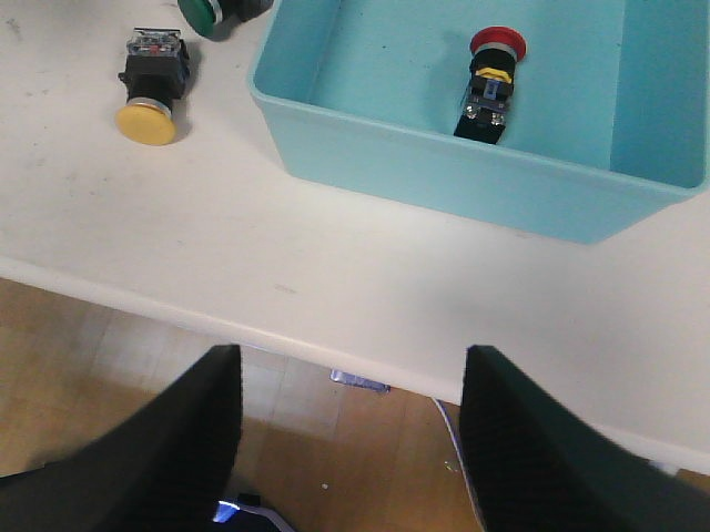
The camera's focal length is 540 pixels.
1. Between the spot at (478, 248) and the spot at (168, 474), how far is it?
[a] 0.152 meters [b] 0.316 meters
b
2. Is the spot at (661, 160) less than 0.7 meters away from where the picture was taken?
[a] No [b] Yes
b
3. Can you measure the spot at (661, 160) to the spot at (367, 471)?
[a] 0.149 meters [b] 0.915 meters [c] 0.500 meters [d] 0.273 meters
b
